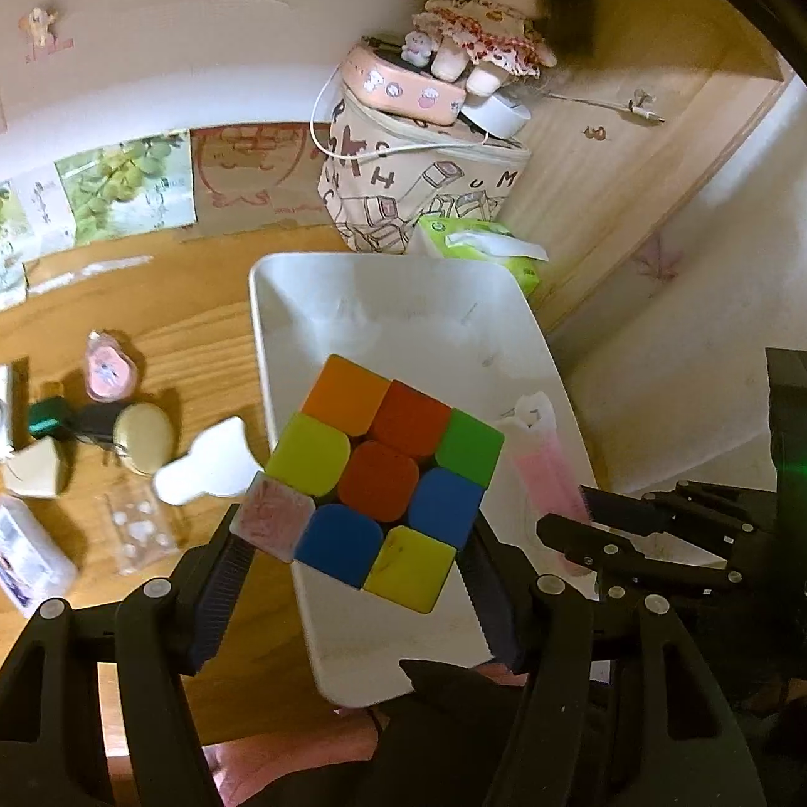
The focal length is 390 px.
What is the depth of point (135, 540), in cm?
25.3
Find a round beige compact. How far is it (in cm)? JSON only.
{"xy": [143, 439], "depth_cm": 25.1}
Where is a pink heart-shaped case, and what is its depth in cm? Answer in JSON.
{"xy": [110, 367], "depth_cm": 28.1}
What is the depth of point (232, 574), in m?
0.090
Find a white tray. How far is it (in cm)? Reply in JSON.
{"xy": [393, 311], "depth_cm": 37.4}
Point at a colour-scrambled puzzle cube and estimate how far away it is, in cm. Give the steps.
Location: (381, 486)
Opposite edges: (278, 441), (469, 532)
Apparent size = √((469 - 278)² + (532 - 441)²) = 212 px
Real size ≈ 5.4 cm
Distance from the camera = focal length · real size / apparent size = 390 · 5.4 / 212 = 9.9 cm
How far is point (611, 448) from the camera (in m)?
0.375
